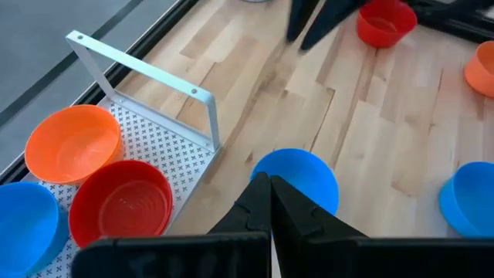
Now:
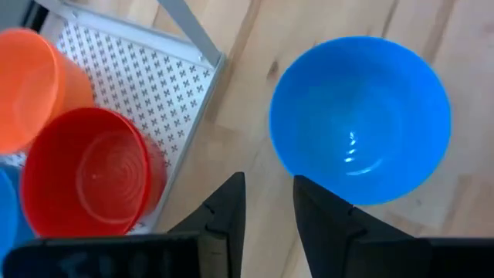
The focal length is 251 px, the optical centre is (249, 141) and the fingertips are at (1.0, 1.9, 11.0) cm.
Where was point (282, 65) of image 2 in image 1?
[255, 156]
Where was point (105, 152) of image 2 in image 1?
[127, 193]
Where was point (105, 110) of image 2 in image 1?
[148, 164]
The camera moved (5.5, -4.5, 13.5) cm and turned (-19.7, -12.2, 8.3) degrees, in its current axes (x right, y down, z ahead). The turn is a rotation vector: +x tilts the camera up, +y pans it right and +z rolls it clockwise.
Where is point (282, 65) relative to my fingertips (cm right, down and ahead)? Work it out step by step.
In image 1: (255, 156)
Lens distortion: small
With the camera's turn undone = (255, 156) rotated by (19.7, 12.2, -8.3) degrees = (307, 62)
Disparity in x = 307 - 282 = 25 px
Pixels from centre = 307 - 249 = 58 px
Depth = (focal length × move right - pixels from centre × move ahead) / disparity = (251 × 5.5 - 58 × 13.5) / 25 = (1380.5 - 783) / 25 = 597.5 / 25 = 23.9 cm
Right of the camera = (x - centre x) × depth / focal length = (282 - 249) × 23.9 / 251 = 3.1 cm
Down from the camera = (y - centre y) × depth / focal length = (65 - 141) × 23.9 / 251 = -7.2 cm
Offset = (right, down, depth) - fingertips = (3.1, -7.2, 23.9) - (1.0, 1.9, 11.0) = (2.1, -9.1, 12.9) cm
Is that point where the fingertips would close? no
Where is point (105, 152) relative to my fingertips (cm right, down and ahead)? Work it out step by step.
In image 1: (127, 193)
Lens distortion: small
With the camera's turn undone = (127, 193) rotated by (19.7, 12.2, -8.3) degrees = (191, 117)
Disparity in x = 191 - 105 = 86 px
Pixels from centre = 191 - 249 = -58 px
Depth = (focal length × move right - pixels from centre × move ahead) / disparity = (251 × 5.5 - (-58) × 13.5) / 86 = (1380.5 - (-783)) / 86 = 2163.5 / 86 = 25.2 cm
Right of the camera = (x - centre x) × depth / focal length = (105 - 249) × 25.2 / 251 = -14.5 cm
Down from the camera = (y - centre y) × depth / focal length = (152 - 141) × 25.2 / 251 = 1.1 cm
Offset = (right, down, depth) - fingertips = (-14.5, 1.1, 25.2) - (1.0, 1.9, 11.0) = (-15.5, -0.8, 14.2) cm
Is that point where the fingertips would close? no
